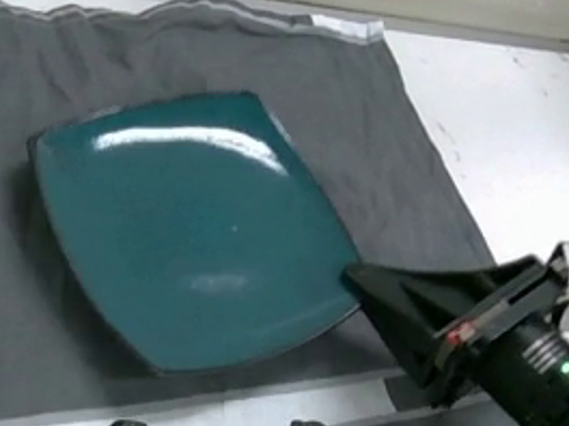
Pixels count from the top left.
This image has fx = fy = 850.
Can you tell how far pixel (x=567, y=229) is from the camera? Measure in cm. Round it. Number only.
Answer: 76
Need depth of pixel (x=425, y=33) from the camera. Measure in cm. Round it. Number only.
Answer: 84
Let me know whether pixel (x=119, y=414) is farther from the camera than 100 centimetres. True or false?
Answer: false
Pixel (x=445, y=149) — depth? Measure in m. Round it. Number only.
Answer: 0.75
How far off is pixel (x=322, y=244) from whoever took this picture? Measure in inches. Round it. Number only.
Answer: 22
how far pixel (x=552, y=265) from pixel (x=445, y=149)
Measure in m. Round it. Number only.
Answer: 0.24
